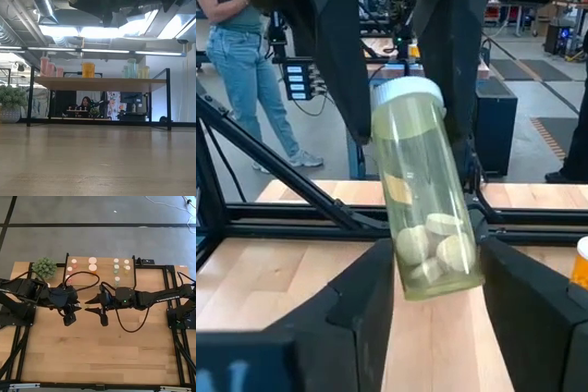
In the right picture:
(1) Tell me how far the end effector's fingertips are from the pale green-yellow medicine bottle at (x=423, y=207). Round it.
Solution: 2cm
